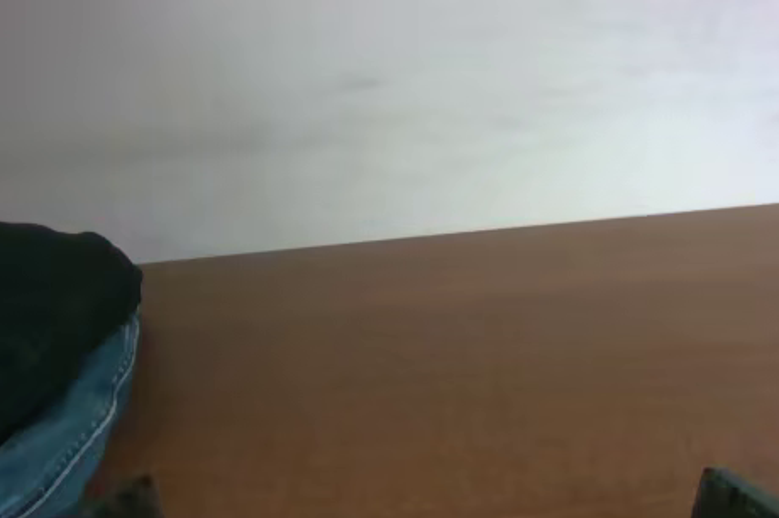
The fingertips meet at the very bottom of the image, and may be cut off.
Side of the black cloth @ x=11, y=293 with respect to the end effector: left or right? Format: JSON
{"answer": "left"}
